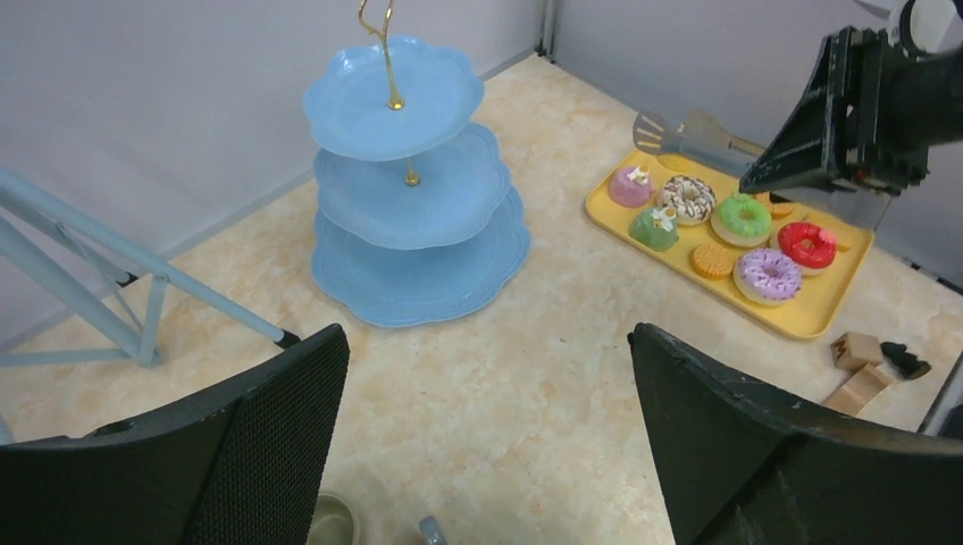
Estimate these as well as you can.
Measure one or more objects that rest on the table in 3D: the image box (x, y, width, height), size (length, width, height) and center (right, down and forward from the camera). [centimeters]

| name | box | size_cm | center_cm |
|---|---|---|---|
| wooden block | [831, 332, 53, 39] | [3.4, 3.3, 3.0] | [38.5, 8.6, 49.5] |
| blue three-tier stand | [303, 36, 227, 291] | [24.8, 17.2, 22.2] | [-6.9, -7.8, 50.1] |

